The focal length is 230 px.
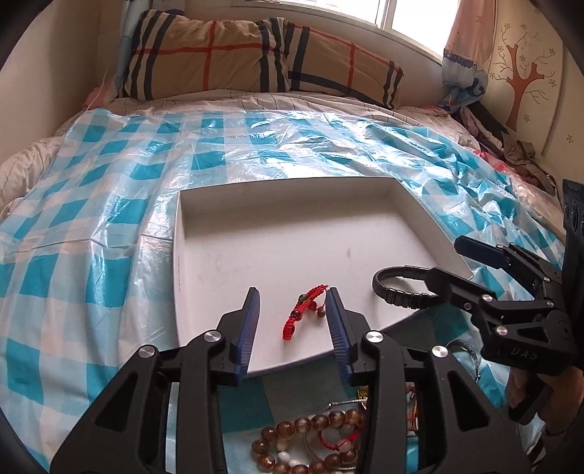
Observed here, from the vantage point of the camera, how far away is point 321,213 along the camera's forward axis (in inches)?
10.56

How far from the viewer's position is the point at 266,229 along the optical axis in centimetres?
23.8

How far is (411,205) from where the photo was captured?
0.910 feet

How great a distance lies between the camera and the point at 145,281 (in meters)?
0.164

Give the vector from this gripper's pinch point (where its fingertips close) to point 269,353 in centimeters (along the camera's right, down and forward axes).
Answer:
(-1.5, 5.3, 2.4)

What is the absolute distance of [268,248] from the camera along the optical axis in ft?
0.729

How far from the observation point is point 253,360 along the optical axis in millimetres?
149

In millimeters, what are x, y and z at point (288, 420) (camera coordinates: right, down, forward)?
(-1, 126, 117)

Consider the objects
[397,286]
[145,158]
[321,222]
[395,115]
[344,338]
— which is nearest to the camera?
[344,338]

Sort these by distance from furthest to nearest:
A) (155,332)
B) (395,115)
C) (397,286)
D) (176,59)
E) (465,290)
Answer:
1. (395,115)
2. (176,59)
3. (397,286)
4. (155,332)
5. (465,290)

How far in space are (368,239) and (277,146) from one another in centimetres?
28.1

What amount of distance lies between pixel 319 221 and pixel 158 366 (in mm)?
224

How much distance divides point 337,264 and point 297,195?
96mm

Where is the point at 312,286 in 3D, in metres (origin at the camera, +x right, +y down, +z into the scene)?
(0.020, 0.044, 0.201)

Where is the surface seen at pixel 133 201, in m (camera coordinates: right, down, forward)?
(-0.212, -0.048, 0.247)

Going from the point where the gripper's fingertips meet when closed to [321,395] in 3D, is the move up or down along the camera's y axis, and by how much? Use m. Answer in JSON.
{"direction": "down", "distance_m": 0.080}

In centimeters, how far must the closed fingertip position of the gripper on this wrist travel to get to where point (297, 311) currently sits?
3.7

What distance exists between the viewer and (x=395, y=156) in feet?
1.518

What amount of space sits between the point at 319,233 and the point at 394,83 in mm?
1026

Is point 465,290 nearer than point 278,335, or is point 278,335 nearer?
point 465,290

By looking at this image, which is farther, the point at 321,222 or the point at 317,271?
the point at 321,222

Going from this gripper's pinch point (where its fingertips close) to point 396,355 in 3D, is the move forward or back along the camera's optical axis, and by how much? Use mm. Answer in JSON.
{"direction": "back", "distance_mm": 66}

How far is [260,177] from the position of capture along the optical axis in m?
0.312

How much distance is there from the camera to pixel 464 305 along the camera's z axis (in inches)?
4.15

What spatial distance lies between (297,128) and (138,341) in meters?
0.519

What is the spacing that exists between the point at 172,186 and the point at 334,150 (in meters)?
0.316

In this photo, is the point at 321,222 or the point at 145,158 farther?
the point at 145,158
